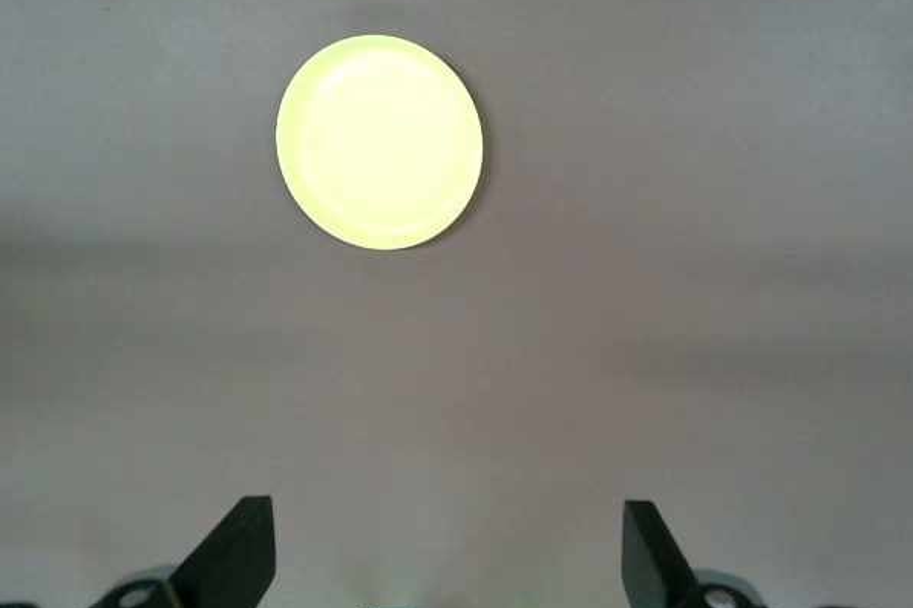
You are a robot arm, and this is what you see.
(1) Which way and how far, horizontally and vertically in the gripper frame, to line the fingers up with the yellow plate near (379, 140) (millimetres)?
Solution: 90 left and 160 up
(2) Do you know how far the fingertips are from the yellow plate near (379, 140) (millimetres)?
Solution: 435
